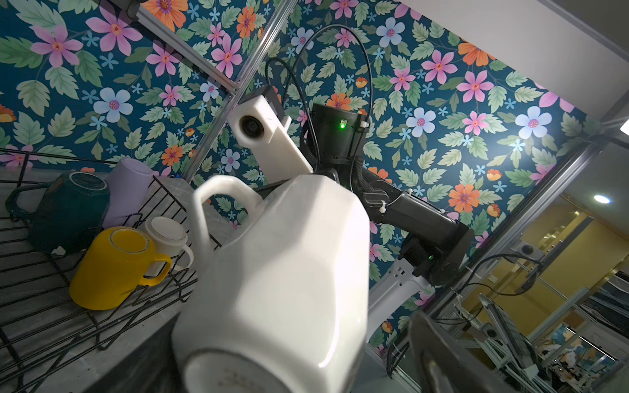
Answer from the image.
**Question:** Where is the yellow mug at (119,258) left-right relative to the gripper fingers, and how far?
**Answer:** Maybe 10.0 inches left.

**Question:** What is the lateral distance, with direction, from the gripper tips to the dark green mug at (66,218)?
**Answer:** 14.1 inches left, approximately.

**Question:** how far left or right do the fingers have to go to be in line with the white mug at (164,231)
**Answer:** It's 10.3 inches left.

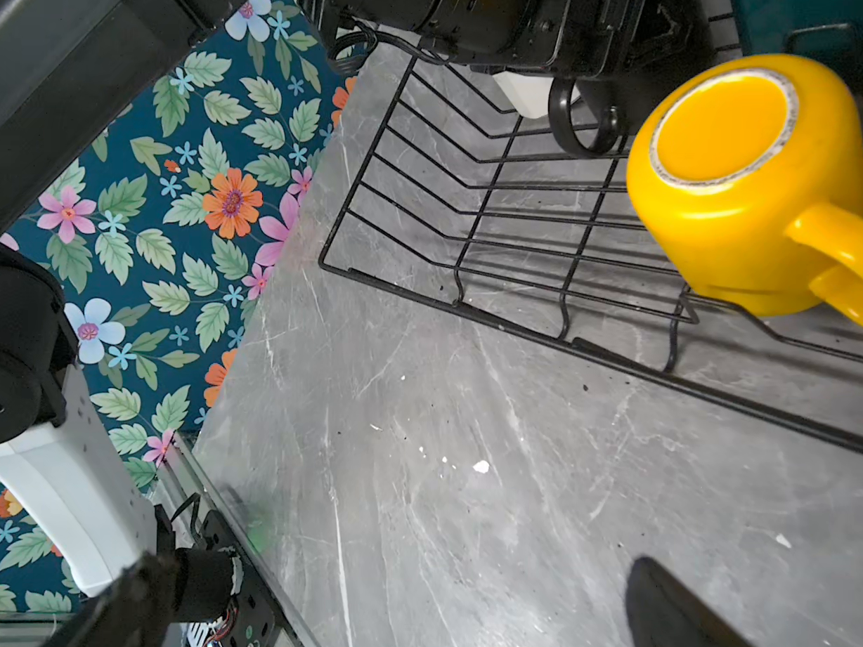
**Question:** Where is the yellow mug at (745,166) left-right relative to the gripper fingers, and how far?
**Answer:** Maybe 5.4 inches right.

**Question:** What is the lateral distance, with direction, from the gripper tips to the dish rack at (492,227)?
**Answer:** 3.9 inches right, approximately.

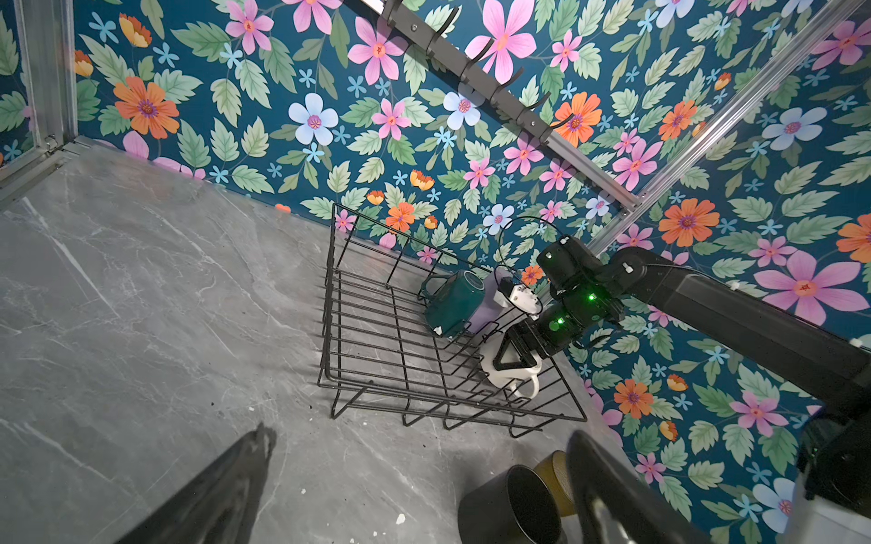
**Question:** Where is the dish rack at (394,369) left-right relative to the gripper fingers, and how far?
**Answer:** Maybe 1.3 inches left.

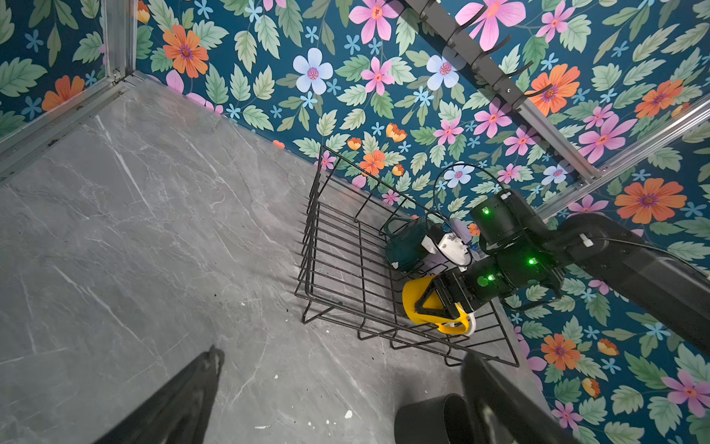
**Question:** Where is the dish rack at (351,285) left-right relative to the gripper fingers, and how far?
**Answer:** Maybe 1.0 inches right.

